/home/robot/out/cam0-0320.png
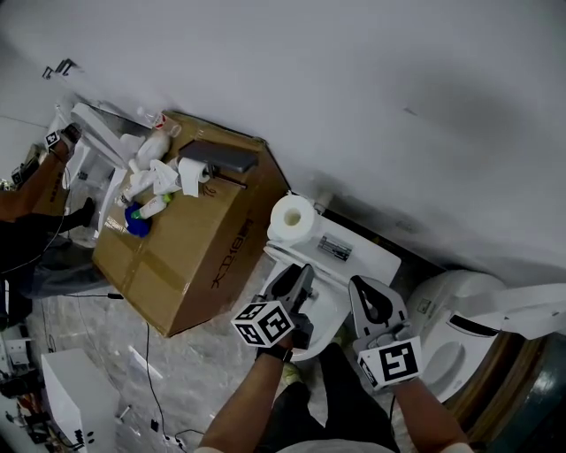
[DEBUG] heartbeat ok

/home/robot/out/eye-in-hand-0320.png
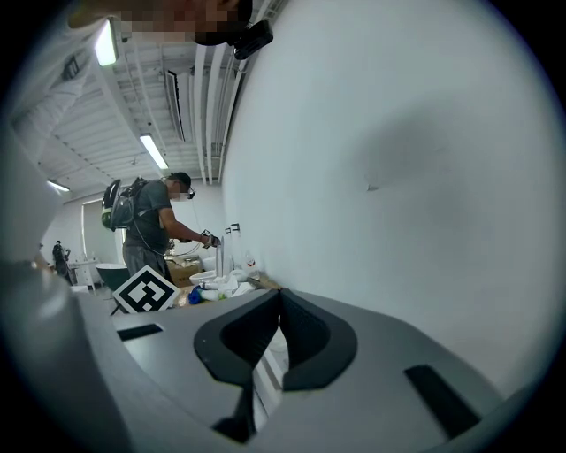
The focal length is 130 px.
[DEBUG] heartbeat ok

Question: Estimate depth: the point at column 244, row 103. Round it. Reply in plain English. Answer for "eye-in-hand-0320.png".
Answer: Approximately 38 inches.

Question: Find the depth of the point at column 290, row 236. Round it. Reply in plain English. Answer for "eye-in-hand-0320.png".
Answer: About 23 inches.

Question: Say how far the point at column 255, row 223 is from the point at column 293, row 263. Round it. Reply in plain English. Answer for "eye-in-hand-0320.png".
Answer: 21 inches

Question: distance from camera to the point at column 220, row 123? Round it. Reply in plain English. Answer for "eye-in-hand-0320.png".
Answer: Maybe 59 inches.

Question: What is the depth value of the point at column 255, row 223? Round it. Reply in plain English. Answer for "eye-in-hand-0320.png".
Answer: Around 40 inches.

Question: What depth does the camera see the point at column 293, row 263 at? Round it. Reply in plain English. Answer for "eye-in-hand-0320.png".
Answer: Around 23 inches.

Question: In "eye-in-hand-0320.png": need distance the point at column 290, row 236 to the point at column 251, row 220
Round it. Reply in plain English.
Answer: Approximately 24 inches.

